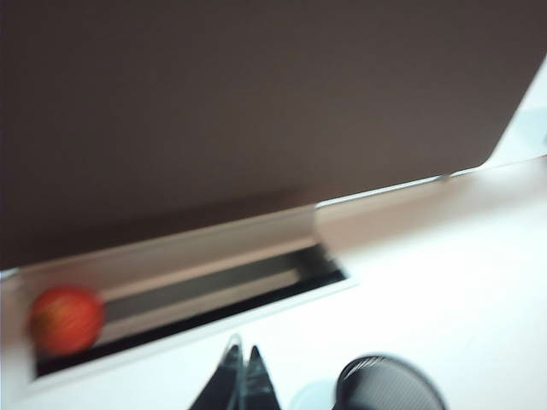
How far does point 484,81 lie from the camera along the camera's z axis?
0.58 m

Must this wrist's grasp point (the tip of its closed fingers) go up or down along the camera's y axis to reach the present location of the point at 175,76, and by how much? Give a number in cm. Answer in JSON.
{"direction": "up", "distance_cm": 16.1}

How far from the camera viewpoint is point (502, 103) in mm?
643

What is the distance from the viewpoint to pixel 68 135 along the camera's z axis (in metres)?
0.36

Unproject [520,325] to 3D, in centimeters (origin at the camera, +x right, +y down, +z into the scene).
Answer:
(30.7, 15.4, 50.0)

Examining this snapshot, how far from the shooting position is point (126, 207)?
0.45 meters

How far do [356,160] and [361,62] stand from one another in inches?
6.09

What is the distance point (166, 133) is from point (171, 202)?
9.6 centimetres

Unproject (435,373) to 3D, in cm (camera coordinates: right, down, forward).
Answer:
(17.2, 18.7, 43.4)

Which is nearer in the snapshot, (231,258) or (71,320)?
(71,320)

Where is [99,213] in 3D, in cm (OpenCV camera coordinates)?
(-20.3, 0.8, 43.6)

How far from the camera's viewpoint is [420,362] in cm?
44.2

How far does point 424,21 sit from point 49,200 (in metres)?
0.46

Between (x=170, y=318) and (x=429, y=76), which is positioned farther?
(x=429, y=76)

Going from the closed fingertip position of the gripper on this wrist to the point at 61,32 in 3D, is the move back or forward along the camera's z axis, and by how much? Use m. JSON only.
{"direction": "forward", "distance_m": 0.210}

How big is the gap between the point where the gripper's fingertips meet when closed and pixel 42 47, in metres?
0.32

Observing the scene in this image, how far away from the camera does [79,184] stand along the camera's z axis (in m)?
0.40

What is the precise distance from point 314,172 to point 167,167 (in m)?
0.21

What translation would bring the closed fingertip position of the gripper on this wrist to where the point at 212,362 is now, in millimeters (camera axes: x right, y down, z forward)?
(-63, 128, 317)

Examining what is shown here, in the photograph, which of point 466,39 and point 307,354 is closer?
point 307,354

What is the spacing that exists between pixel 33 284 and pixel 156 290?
12.8cm

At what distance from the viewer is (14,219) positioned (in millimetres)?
394

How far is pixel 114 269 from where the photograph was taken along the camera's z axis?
0.45 meters

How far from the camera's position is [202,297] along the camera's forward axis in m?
0.47

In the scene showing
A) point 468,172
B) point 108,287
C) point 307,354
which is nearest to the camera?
point 307,354

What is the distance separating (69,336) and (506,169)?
2.705 ft

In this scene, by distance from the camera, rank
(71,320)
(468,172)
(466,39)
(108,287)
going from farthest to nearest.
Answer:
(468,172) → (466,39) → (108,287) → (71,320)
